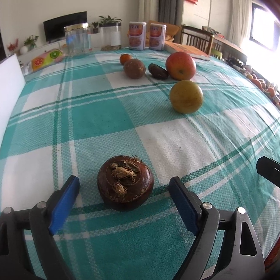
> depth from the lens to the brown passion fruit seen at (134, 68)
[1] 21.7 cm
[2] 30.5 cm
1
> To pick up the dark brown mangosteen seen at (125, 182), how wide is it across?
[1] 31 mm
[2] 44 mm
2
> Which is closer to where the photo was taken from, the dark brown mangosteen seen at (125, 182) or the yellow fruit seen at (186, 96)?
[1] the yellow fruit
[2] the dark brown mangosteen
2
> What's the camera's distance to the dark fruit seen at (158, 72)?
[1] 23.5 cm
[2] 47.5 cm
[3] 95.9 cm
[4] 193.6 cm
1
